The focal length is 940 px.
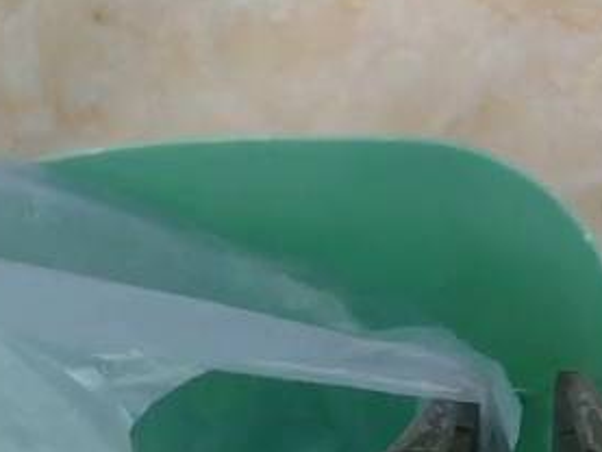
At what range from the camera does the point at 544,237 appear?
0.196 metres

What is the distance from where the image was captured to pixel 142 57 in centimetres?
56.0

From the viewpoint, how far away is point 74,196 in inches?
9.27

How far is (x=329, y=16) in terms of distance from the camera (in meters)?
0.530

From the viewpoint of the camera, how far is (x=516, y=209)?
0.200 metres

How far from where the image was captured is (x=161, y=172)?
0.227 metres

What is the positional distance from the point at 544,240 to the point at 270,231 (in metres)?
0.070

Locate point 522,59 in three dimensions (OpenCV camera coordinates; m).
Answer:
(0.116, -0.088, 0.486)

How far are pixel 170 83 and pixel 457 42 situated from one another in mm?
159

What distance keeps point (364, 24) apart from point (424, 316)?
1.014ft

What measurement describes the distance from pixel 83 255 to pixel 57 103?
0.352m

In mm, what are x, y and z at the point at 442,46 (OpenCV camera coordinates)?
(76, -96, 503)

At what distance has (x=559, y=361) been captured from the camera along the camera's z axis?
20.7cm

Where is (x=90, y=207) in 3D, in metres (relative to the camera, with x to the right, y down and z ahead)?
(-0.046, -0.004, 0.235)

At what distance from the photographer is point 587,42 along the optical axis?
47.6 cm

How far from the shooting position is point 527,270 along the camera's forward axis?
207mm

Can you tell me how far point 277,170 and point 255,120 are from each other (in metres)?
0.308
